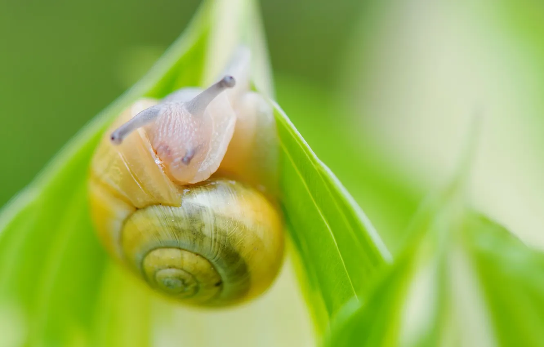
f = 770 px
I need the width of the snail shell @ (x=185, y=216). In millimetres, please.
19 millimetres
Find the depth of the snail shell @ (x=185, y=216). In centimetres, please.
6.6 centimetres
